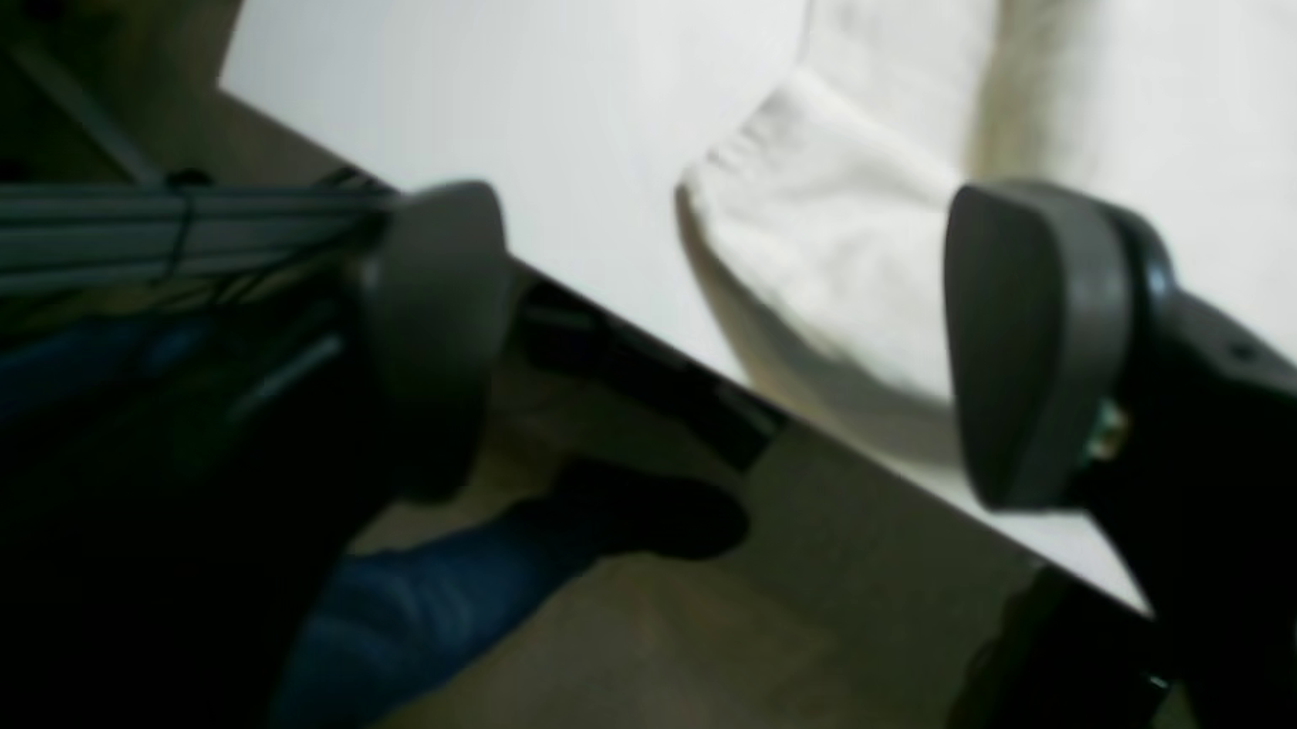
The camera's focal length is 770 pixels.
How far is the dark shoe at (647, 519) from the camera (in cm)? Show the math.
True span ≈ 9.5 cm
Endpoints: (641, 549), (656, 476)
Span in pixels = sqrt((656 - 641)^2 + (549 - 476)^2) = 75 px
Depth = focal length * true span / span in pixels = 770 * 9.5 / 75 = 97.5 cm
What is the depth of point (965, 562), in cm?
95.0
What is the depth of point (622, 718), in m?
1.097
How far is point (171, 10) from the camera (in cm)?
127.1
